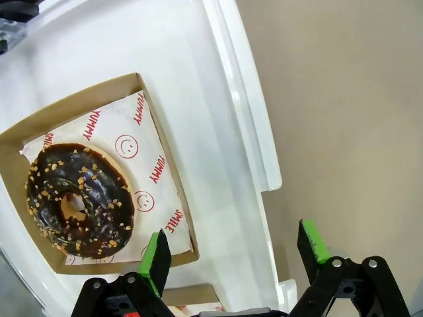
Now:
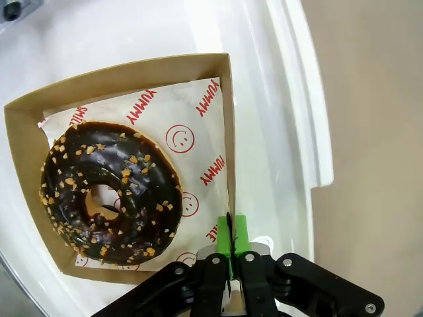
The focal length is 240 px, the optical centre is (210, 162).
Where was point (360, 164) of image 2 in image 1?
[318, 166]
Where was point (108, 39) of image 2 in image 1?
[83, 65]
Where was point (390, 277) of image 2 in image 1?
hidden
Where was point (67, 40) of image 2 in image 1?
[50, 67]
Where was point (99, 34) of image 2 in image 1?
[75, 61]
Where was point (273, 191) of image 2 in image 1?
[230, 193]
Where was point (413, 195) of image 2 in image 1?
[383, 196]
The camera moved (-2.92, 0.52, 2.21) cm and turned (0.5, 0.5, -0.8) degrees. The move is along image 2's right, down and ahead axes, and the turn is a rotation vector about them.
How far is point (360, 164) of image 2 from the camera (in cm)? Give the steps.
In image 1: (318, 166)
Lens distortion: too large to triangulate
Depth by eye ~ 16.1 cm
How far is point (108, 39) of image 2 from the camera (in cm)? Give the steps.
In image 1: (83, 65)
Lens distortion: too large to triangulate
Depth by eye ~ 12.0 cm
